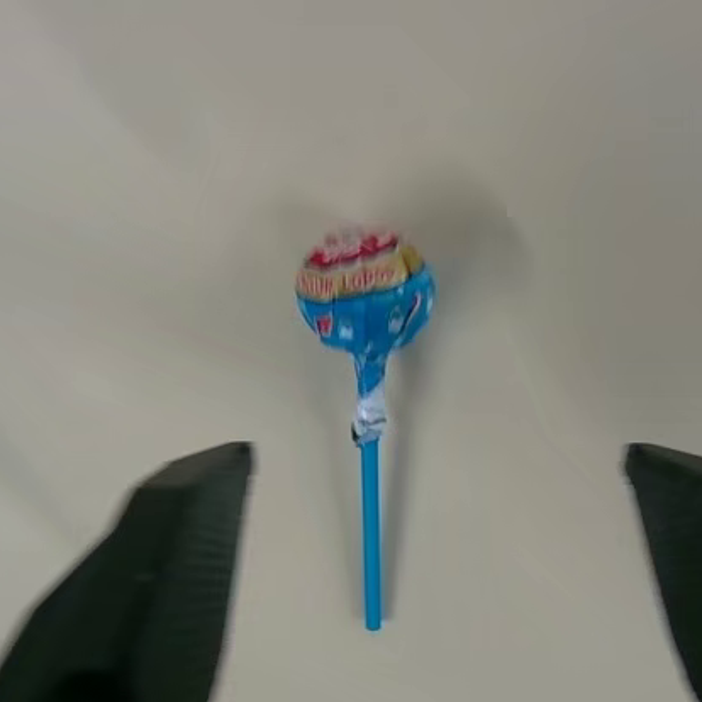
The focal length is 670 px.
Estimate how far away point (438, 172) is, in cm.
13.4
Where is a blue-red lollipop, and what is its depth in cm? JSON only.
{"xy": [367, 297], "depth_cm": 13.1}
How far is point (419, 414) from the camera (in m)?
0.145
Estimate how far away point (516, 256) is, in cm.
13.5
